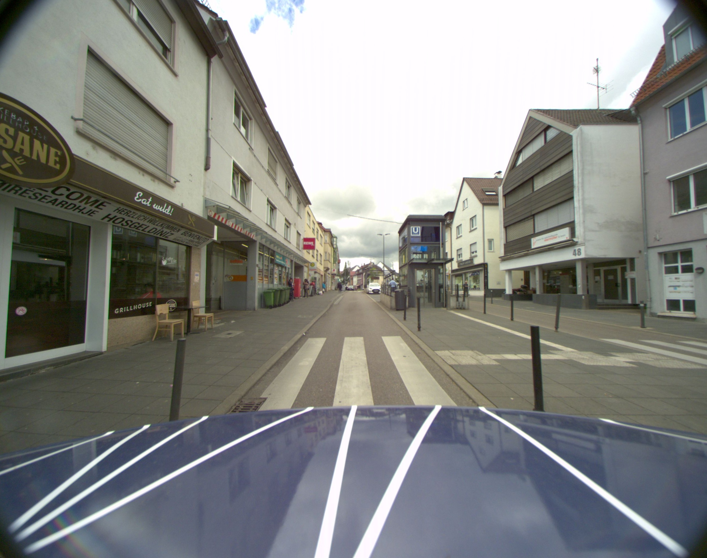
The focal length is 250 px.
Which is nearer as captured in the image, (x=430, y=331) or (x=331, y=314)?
(x=430, y=331)

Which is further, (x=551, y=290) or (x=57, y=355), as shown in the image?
(x=551, y=290)

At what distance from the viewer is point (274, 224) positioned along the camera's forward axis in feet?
49.4

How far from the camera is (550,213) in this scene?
16266 millimetres

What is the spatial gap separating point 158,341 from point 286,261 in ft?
36.9

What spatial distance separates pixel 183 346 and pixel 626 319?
661 inches

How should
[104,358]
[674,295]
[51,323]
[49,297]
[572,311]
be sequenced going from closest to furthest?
[51,323] < [104,358] < [49,297] < [674,295] < [572,311]

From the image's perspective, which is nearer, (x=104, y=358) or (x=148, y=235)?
(x=104, y=358)

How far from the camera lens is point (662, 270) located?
10.3 meters

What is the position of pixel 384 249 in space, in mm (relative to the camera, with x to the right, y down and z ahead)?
(4111, -4444, 34421)

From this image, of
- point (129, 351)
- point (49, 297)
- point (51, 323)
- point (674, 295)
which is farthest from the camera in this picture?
point (674, 295)

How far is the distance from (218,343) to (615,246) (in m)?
19.4

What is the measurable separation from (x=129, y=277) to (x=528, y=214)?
22.7 meters

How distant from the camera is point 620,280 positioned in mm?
14427

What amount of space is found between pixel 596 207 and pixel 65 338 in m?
21.1

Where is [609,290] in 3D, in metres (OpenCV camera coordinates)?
(16.33, 0.57, 15.92)

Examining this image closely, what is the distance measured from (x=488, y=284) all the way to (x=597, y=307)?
34.8 feet

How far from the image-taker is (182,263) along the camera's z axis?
7.12 metres

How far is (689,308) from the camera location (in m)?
10.3

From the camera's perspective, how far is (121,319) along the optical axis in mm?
5111

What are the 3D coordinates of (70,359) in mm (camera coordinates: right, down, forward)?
(-5085, 1386, 4440)

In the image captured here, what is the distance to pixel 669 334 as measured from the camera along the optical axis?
7942mm

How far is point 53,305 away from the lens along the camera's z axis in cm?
691
